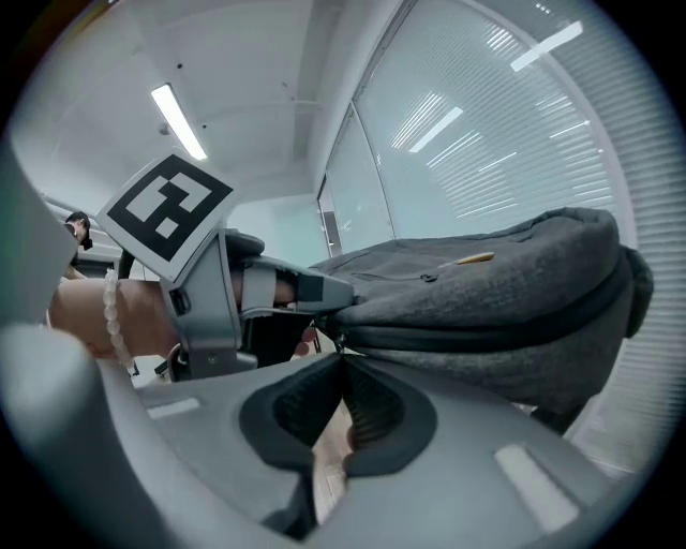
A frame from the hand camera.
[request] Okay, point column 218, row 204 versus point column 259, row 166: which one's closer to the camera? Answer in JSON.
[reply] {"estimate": "point column 218, row 204"}
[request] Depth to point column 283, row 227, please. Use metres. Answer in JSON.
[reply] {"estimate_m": 2.92}
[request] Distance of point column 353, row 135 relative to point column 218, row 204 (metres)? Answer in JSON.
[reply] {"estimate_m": 1.75}
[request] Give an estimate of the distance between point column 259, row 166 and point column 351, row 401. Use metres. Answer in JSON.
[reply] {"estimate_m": 3.99}
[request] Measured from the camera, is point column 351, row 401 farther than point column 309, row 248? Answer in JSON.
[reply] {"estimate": false}
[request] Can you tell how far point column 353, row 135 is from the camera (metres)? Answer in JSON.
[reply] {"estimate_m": 1.26}
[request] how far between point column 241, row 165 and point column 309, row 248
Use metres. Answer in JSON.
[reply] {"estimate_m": 2.34}
